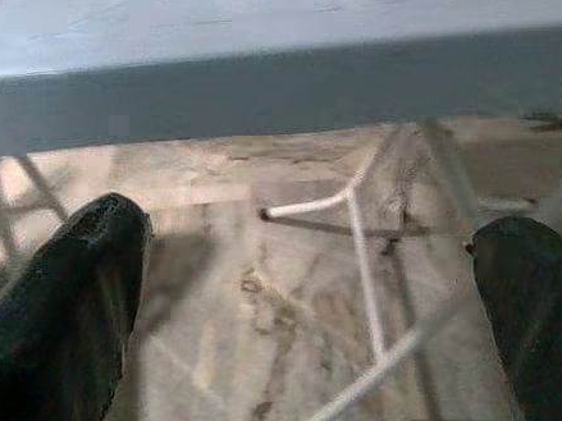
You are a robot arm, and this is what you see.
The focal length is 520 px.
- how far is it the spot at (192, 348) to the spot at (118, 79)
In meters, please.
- 0.79 m
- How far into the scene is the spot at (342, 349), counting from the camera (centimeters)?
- 91 cm
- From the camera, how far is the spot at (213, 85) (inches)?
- 8 in
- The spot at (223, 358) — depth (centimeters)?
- 92 cm
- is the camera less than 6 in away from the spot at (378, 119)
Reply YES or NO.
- NO
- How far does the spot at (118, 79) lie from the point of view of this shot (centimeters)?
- 21 cm
